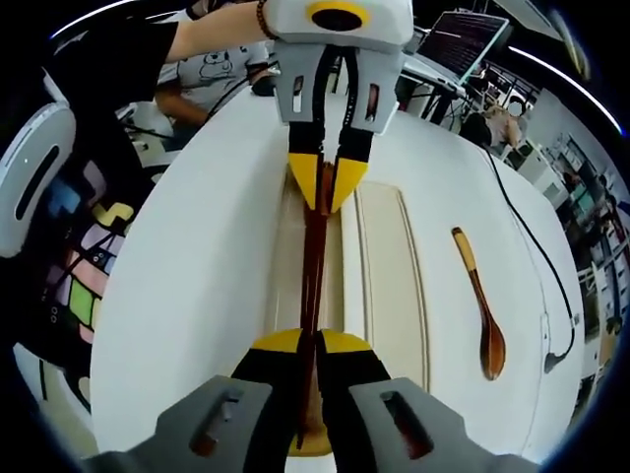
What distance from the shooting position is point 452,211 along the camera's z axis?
220mm

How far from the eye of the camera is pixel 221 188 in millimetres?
192

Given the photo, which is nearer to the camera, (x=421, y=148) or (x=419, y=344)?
(x=419, y=344)

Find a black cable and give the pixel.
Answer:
(542, 252)

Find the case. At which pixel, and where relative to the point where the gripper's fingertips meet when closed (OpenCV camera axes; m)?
(384,266), offset (0.050, -0.030, 0.040)

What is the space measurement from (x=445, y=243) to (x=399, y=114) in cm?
31.5

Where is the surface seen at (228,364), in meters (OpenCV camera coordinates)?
(-0.057, 0.087, 0.114)

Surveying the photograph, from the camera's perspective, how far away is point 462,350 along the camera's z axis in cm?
13.1

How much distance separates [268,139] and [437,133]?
355 mm

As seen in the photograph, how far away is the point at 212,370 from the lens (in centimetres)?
10.9

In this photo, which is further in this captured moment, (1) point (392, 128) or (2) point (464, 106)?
(2) point (464, 106)

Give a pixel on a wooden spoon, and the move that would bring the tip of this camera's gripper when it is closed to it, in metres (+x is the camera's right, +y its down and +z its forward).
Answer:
(478, 301), offset (0.164, 0.013, 0.031)

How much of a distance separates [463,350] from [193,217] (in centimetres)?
28.0

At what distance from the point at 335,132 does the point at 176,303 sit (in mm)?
280

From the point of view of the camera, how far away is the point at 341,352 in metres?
0.08

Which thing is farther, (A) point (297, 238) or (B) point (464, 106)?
(B) point (464, 106)

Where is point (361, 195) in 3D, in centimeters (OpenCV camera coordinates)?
(5.1, -4.2, 20.7)

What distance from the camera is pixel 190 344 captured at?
11.6 cm

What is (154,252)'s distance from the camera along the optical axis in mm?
147

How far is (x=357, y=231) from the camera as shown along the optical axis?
0.18 metres
